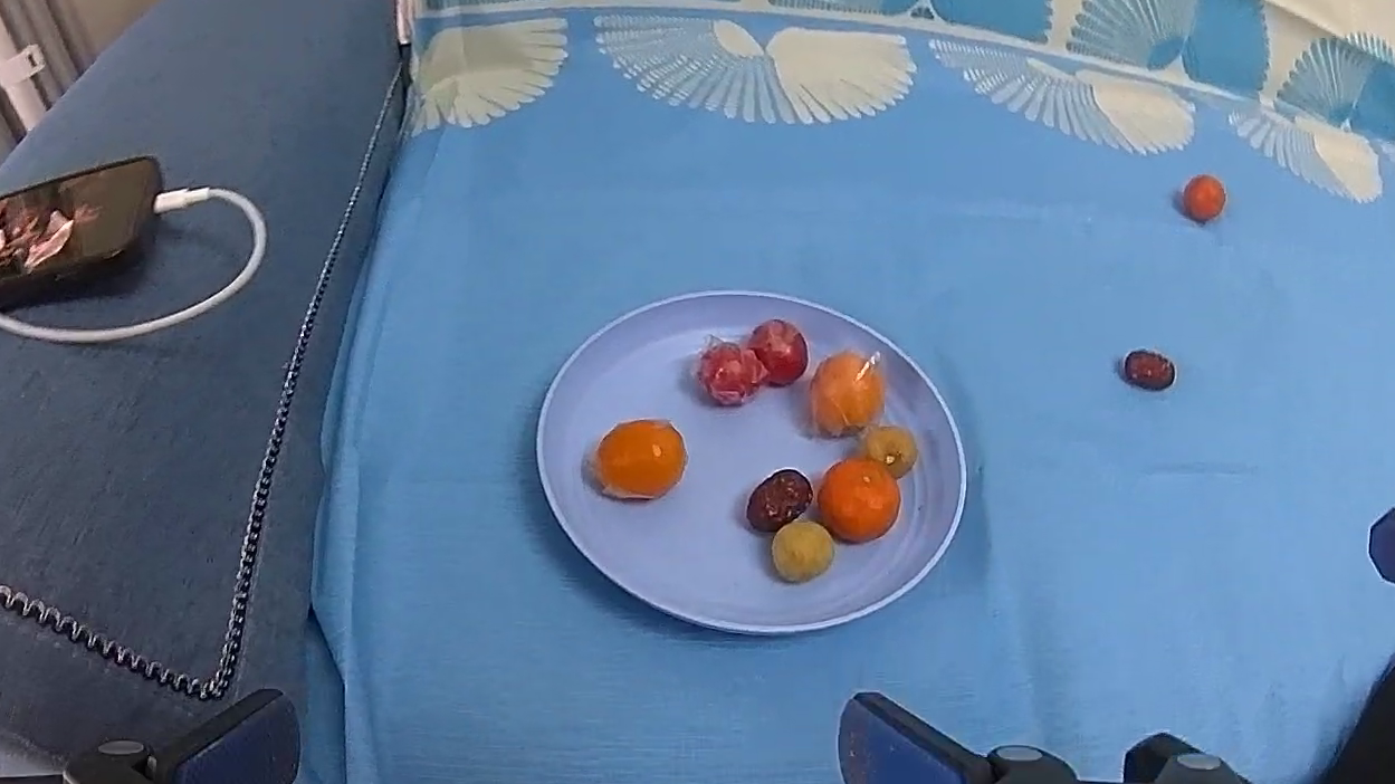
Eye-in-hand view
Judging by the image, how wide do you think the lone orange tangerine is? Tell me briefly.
Roughly 42 millimeters.

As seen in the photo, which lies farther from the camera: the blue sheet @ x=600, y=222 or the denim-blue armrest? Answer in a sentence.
The blue sheet lies farther out.

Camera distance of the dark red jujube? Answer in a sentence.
Its depth is about 348 millimeters.

